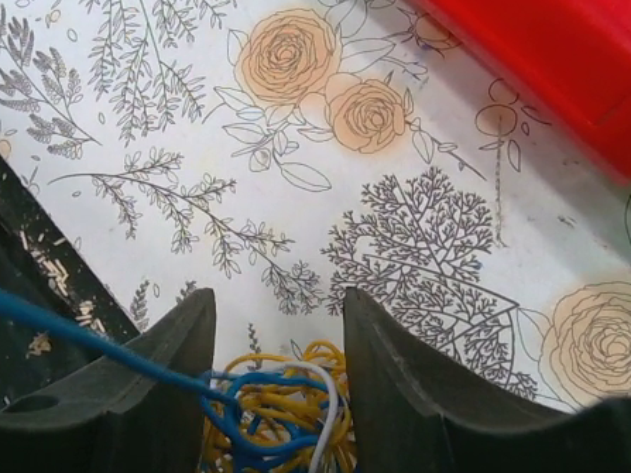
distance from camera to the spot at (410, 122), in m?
0.190m

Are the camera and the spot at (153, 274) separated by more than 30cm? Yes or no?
no

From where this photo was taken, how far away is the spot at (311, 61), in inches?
8.1in

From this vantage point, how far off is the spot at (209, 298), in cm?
13.5cm

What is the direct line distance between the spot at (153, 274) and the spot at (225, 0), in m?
0.114m

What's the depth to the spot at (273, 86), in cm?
20.8cm

